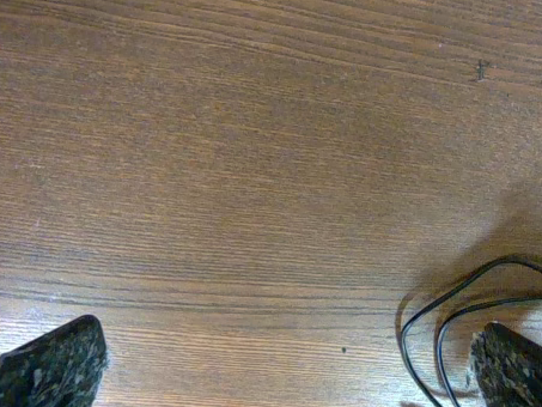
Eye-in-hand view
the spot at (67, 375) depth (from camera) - 8.2 centimetres
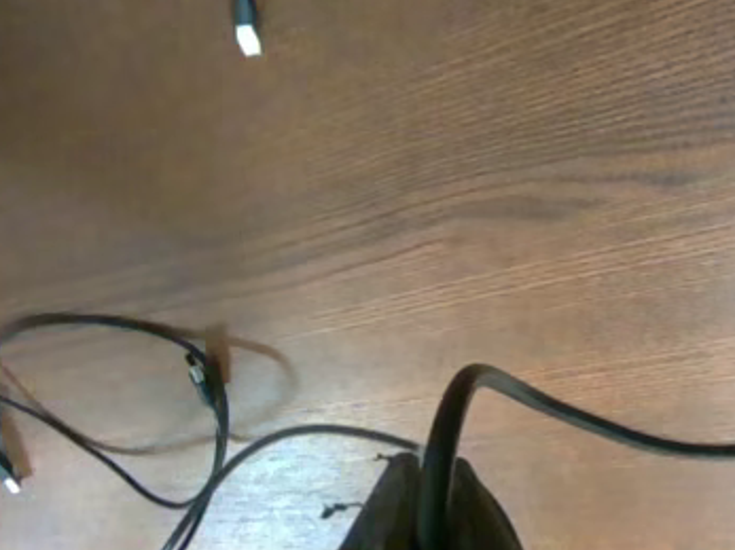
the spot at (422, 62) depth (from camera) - 26.9 centimetres
